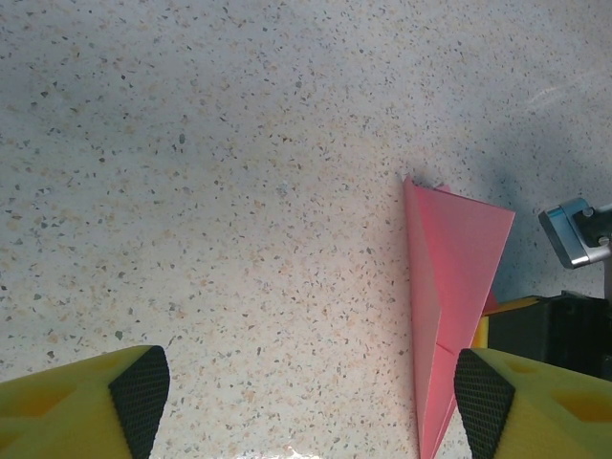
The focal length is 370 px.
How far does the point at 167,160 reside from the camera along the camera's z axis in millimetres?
198

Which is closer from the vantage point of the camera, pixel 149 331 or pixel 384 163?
pixel 149 331

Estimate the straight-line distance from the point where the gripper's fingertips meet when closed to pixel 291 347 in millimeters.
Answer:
131

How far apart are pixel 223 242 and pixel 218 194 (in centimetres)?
2.7

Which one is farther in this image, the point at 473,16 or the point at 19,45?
the point at 473,16

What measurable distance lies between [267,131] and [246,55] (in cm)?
4.8

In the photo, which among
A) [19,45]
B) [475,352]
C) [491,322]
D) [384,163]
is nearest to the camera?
[475,352]

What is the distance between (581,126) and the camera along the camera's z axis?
39.9cm

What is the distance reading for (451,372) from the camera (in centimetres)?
23.6

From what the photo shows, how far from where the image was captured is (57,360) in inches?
6.56

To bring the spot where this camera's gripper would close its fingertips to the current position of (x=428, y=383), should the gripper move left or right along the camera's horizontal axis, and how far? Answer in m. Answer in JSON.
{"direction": "right", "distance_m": 0.078}

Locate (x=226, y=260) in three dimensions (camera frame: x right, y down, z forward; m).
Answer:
(-0.044, 0.017, 0.207)

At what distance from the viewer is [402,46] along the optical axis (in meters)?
0.286

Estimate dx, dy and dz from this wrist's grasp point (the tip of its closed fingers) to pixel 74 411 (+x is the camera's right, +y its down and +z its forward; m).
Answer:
(-0.040, -0.004, -0.032)

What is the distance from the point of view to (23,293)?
163 millimetres

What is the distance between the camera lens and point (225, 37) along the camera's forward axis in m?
0.220

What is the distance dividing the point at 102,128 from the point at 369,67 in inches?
7.20

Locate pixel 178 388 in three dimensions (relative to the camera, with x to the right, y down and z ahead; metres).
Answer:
(-0.065, 0.081, 0.189)

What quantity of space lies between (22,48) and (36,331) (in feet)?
0.430

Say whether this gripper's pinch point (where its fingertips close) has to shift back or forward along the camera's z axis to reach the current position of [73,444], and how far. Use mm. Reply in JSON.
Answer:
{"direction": "back", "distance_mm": 34}

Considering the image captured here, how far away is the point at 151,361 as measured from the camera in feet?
0.281

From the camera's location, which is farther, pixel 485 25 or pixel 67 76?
pixel 485 25

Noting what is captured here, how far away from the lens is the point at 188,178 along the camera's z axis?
202 mm

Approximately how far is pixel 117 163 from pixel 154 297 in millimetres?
70

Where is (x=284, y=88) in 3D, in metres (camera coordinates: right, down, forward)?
(-0.014, -0.089, 0.235)

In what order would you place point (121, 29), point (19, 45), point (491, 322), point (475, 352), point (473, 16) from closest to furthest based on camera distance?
point (475, 352)
point (19, 45)
point (121, 29)
point (491, 322)
point (473, 16)
